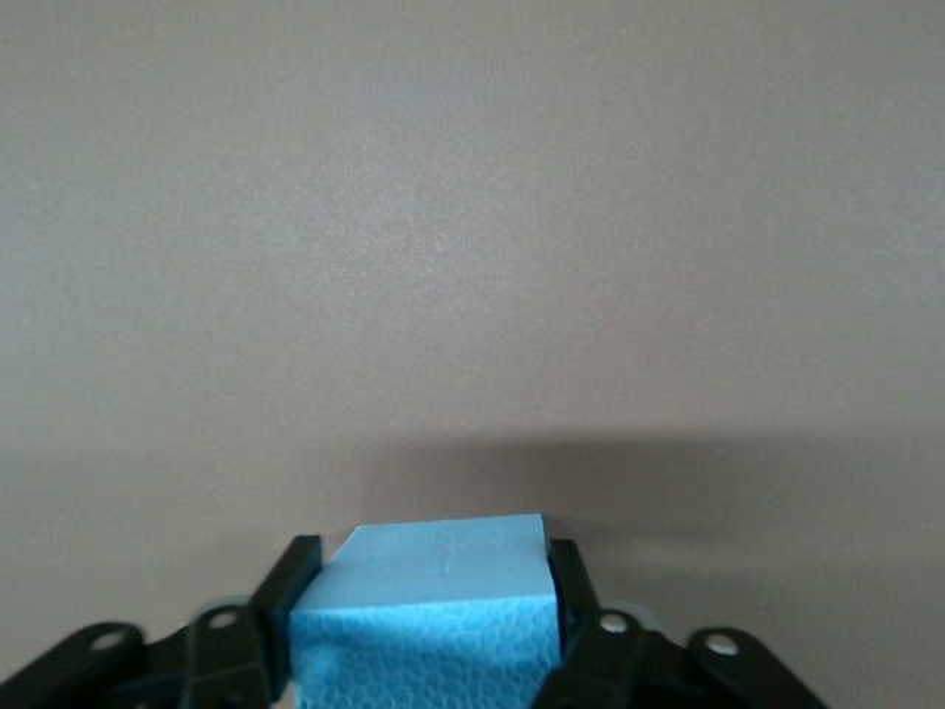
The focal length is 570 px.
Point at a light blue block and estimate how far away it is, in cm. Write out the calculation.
Position in the image: (428, 613)
Edge pixels: (290, 624), (556, 610)
Size in pixels = sqrt((556 - 290)^2 + (624 - 610)^2) = 266 px
True size: about 5.7 cm
Distance = focal length * true size / size in pixels = 570 * 5.7 / 266 = 12.2 cm
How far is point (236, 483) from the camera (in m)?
0.182
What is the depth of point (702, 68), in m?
0.171
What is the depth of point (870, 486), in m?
0.171
